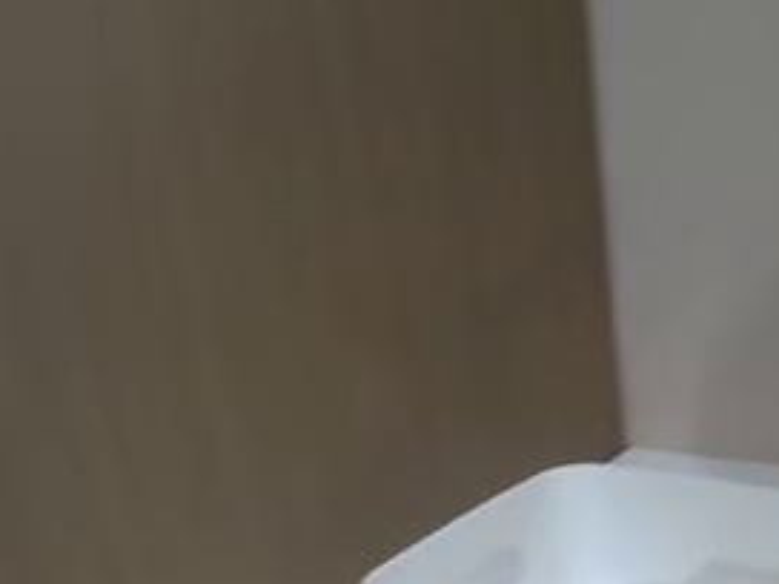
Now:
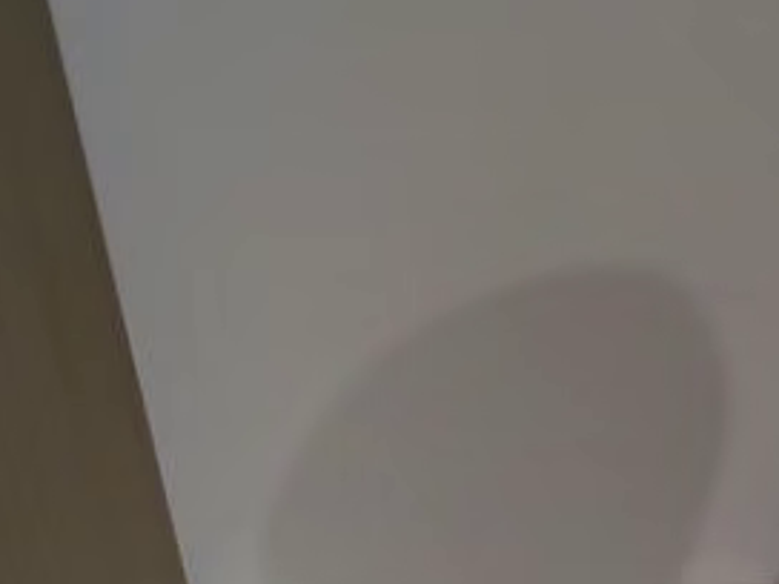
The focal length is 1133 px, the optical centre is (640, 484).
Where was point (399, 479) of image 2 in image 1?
out of view
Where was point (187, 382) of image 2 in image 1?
[651, 228]
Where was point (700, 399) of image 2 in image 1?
out of view
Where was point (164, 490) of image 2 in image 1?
[617, 329]
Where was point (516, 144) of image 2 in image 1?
out of view
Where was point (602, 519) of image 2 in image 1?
out of view
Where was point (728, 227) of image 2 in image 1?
out of view
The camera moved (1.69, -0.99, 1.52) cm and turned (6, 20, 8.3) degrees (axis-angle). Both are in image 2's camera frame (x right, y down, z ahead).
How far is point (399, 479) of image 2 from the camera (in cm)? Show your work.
Match in image 1: out of view, so can't triangulate
Estimated depth ~ 87.3 cm
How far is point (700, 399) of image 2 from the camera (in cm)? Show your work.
Match in image 1: out of view, so can't triangulate
Estimated depth ~ 82.7 cm
